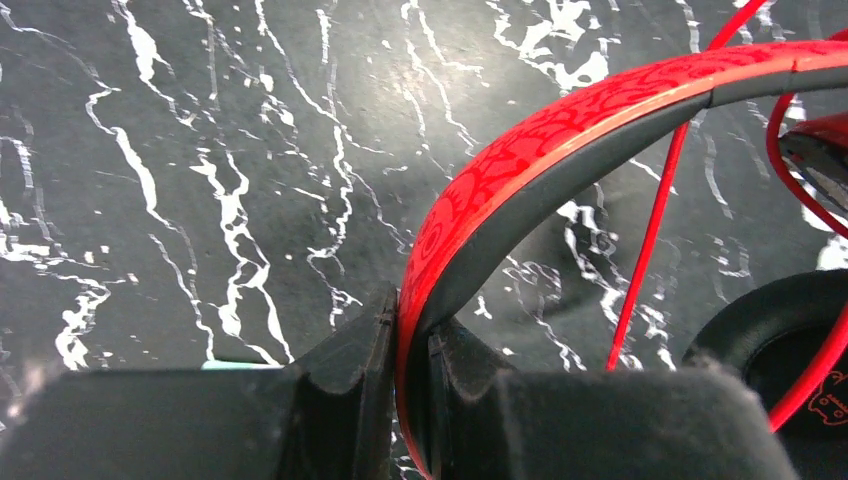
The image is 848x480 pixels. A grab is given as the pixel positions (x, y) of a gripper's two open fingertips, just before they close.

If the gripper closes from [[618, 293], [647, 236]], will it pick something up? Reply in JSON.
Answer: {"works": false, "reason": "too_narrow"}

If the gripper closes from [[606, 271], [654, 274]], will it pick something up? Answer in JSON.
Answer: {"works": true}

